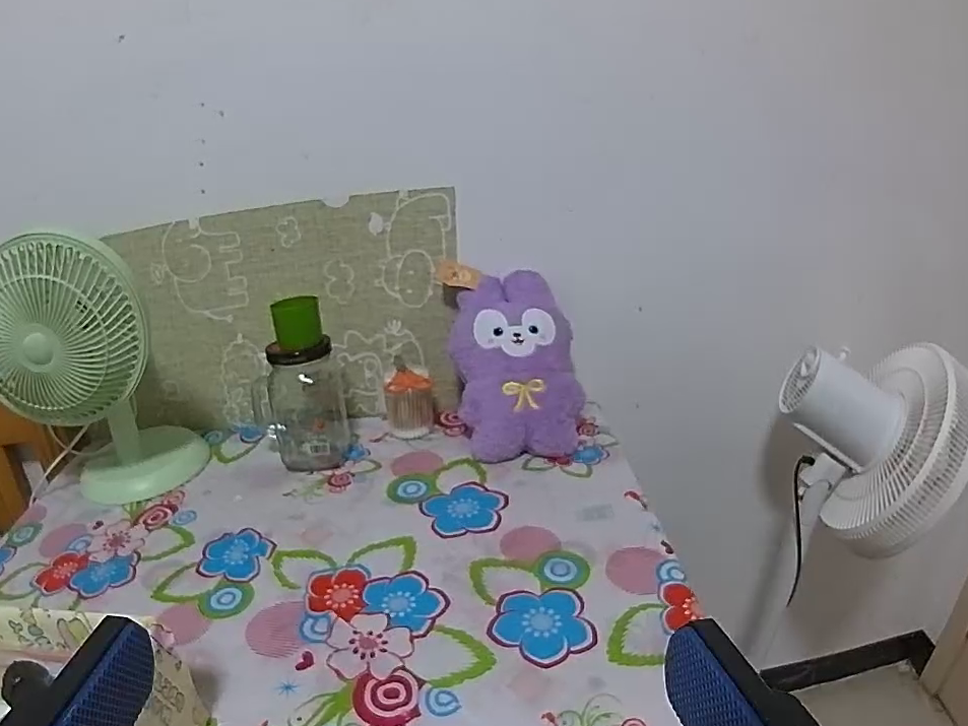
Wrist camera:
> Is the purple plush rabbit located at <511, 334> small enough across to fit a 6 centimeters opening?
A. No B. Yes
A
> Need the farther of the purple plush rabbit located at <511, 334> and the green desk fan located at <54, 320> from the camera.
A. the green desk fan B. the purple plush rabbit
B
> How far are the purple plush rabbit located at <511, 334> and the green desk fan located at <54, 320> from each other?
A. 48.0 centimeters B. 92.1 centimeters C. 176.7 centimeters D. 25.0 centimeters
A
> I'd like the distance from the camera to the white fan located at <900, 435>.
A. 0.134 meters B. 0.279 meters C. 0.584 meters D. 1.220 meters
C
